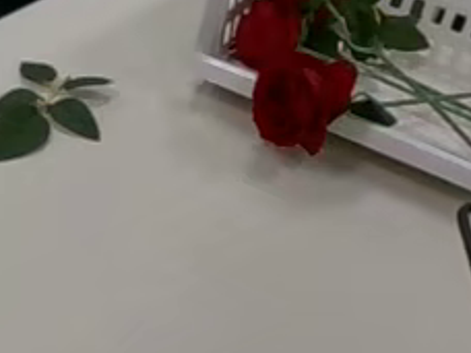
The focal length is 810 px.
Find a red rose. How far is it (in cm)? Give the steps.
Position in the image: (302, 98)
Edges: (290, 146), (312, 56)
Size in the image = sqrt((312 - 290)^2 + (146 - 56)^2) = 93 px
Physical size: about 8.1 cm
Distance from the camera = focal length * physical size / size in the image = 810 * 8.1 / 93 = 70.5 cm
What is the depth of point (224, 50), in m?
0.815
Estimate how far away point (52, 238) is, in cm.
57.3
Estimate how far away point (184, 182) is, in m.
0.663
